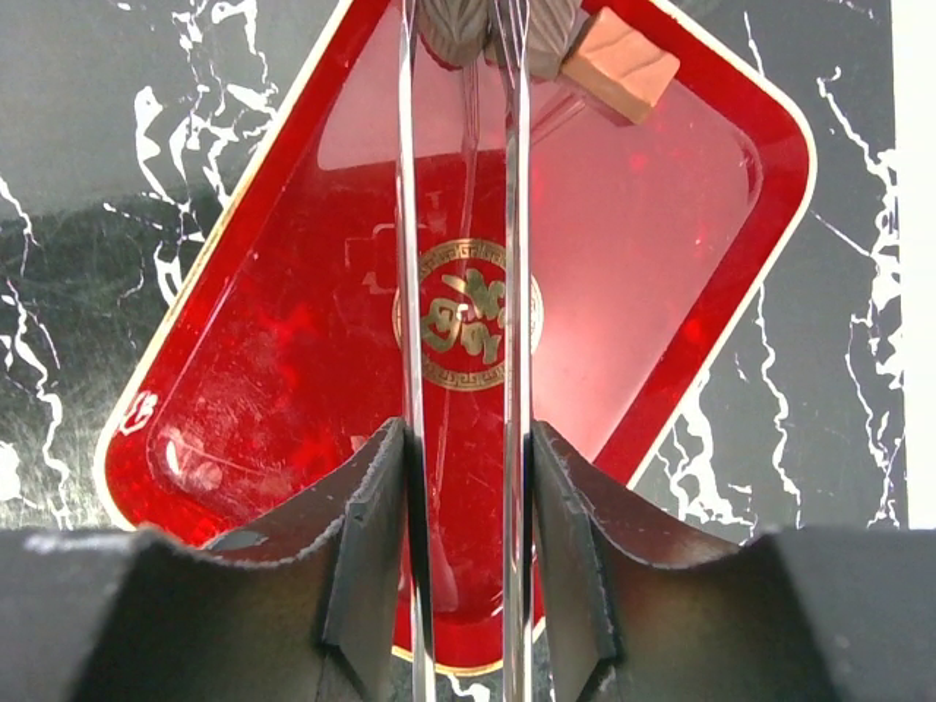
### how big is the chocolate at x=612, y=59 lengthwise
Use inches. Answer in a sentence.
In real life, the chocolate at x=612, y=59 is about 1.3 inches long.

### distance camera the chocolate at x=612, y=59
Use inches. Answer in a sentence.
In camera coordinates, the chocolate at x=612, y=59 has a depth of 7.4 inches.

